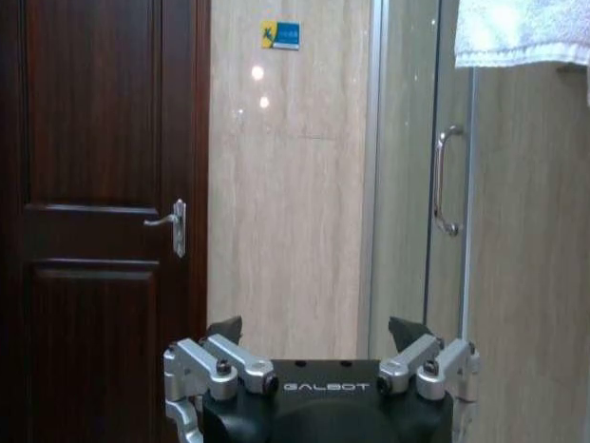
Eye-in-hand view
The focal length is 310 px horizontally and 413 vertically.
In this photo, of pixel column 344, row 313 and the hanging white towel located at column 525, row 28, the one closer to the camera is the hanging white towel located at column 525, row 28.
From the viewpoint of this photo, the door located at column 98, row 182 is 1075 mm away.
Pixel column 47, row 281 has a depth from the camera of 1081 mm.
